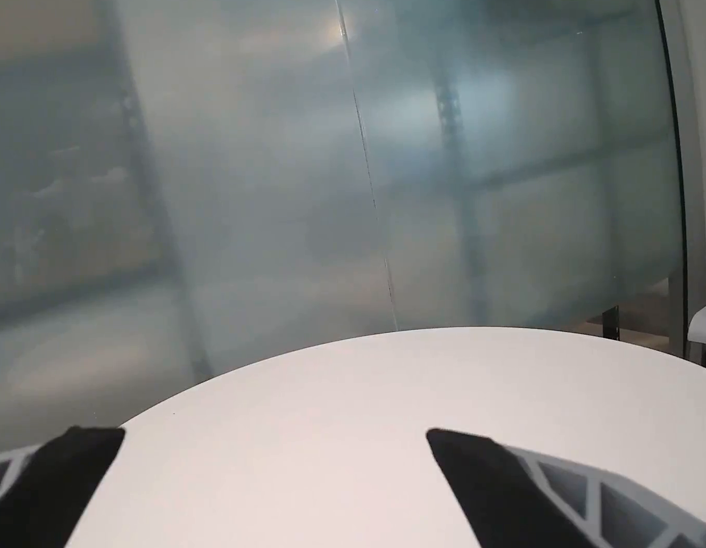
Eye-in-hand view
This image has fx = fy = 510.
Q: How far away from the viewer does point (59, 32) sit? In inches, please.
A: 31.0 in
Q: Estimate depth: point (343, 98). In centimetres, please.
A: 107.7 cm
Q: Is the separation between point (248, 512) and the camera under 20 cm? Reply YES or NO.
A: NO
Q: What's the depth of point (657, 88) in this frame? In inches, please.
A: 67.6 in
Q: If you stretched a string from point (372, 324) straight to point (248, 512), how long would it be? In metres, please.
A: 0.706 m
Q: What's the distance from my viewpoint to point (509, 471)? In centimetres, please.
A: 8.8 cm
